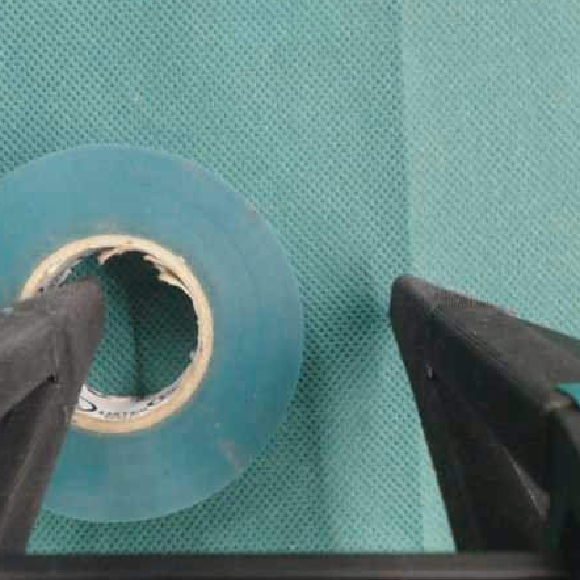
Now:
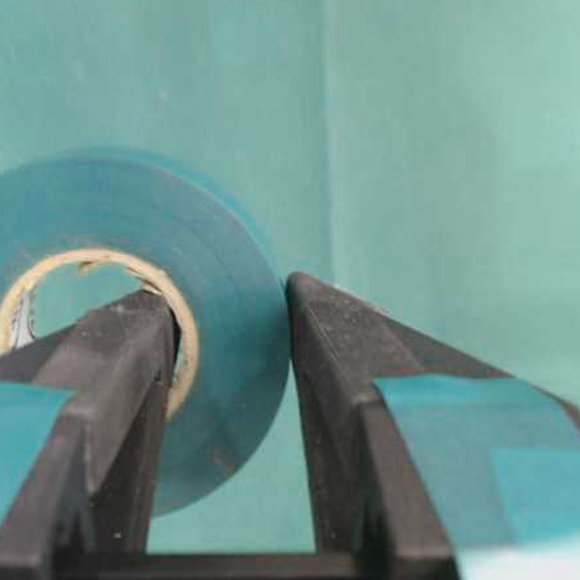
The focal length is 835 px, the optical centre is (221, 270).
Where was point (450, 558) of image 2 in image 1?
on the gripper
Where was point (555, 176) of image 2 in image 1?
out of view
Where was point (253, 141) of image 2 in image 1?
[293, 136]
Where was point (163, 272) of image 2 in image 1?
moved
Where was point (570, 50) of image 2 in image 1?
out of view
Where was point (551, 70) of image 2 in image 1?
out of view
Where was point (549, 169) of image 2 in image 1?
out of view
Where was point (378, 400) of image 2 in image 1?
on the gripper
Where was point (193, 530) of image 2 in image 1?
out of view
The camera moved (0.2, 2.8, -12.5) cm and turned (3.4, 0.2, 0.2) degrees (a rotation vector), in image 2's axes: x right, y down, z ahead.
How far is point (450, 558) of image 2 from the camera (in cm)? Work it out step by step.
Same point in image 1: it moves with the camera, so can't triangulate
Estimated depth ~ 6.8 cm
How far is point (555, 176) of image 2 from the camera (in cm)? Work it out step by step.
Same point in image 1: out of view, so can't triangulate
Estimated depth ~ 28.9 cm
